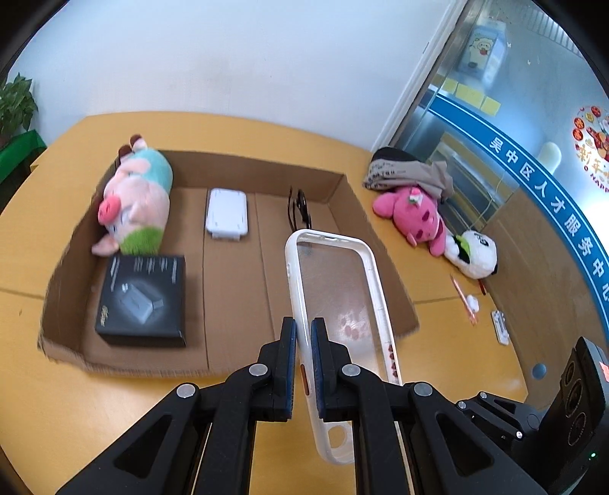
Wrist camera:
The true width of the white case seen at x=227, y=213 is 2.7 inches.
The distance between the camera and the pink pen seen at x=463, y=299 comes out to 19.7 inches.
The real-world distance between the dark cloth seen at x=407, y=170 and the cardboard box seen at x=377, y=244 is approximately 15.5 inches.
